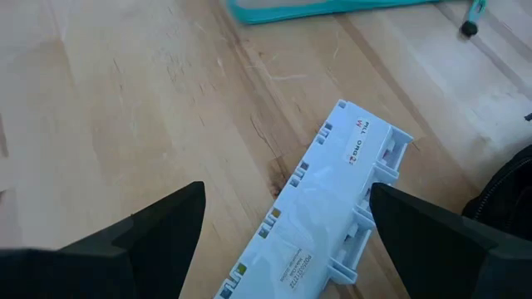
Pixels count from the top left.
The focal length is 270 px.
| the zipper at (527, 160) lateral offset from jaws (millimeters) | 153 right |
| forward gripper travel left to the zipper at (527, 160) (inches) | 2.3 |
